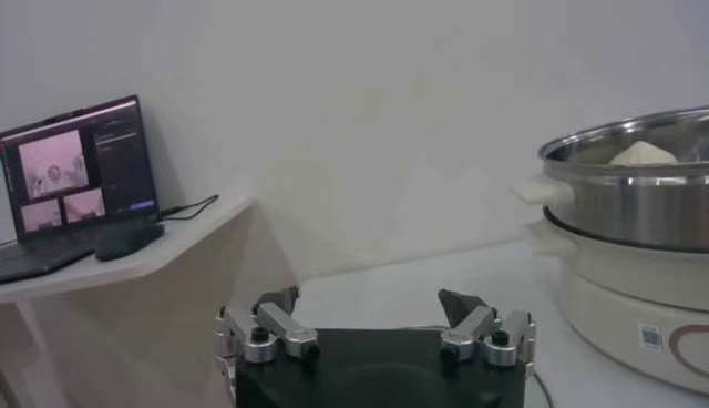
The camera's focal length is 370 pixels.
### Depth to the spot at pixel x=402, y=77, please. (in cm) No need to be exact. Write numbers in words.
sixty-eight centimetres

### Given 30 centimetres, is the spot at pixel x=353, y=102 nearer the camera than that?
no

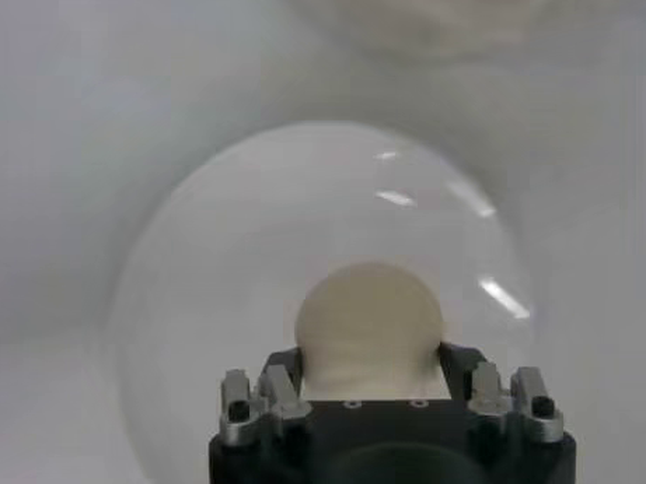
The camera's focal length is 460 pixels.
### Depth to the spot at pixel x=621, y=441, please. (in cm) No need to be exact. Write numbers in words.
forty-two centimetres

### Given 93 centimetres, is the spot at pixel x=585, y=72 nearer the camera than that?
yes

